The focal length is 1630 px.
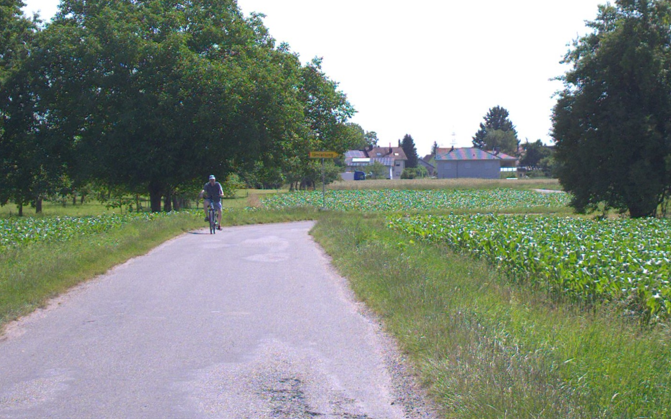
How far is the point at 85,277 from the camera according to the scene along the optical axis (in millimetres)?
22423

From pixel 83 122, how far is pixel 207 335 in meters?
65.2

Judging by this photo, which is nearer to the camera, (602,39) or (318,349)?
(318,349)

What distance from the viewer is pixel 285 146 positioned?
78043 mm

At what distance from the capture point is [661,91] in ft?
215

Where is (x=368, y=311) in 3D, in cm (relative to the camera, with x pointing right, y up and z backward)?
(35, -109, -1743)

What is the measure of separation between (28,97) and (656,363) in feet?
237

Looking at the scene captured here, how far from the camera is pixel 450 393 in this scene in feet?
34.6

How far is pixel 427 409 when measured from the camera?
10.3 meters

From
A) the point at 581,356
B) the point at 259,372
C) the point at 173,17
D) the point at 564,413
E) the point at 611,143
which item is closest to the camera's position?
the point at 564,413

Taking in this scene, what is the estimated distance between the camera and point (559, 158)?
71.2m

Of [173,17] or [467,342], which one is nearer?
[467,342]

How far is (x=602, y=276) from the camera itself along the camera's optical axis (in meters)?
20.0

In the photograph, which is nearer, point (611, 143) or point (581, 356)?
point (581, 356)

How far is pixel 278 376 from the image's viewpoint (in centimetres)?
1195

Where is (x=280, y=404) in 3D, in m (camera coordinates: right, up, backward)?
(-0.35, -1.26, -10.59)

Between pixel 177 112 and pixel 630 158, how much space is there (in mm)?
22643

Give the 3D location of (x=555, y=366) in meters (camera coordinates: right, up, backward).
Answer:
(1.41, -1.00, -10.44)

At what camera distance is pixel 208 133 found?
255 ft

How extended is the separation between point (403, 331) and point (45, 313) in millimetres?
4853

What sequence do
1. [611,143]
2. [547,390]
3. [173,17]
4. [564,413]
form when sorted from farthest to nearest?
1. [173,17]
2. [611,143]
3. [547,390]
4. [564,413]

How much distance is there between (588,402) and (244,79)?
69027 mm

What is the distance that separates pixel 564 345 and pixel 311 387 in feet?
7.38
